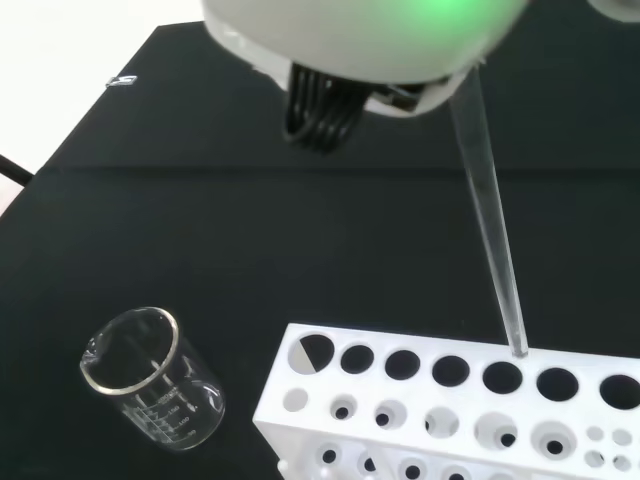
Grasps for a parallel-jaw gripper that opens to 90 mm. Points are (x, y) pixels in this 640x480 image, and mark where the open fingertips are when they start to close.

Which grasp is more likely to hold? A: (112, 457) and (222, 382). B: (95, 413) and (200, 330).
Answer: B

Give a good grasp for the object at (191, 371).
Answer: [[93, 411], [196, 325]]

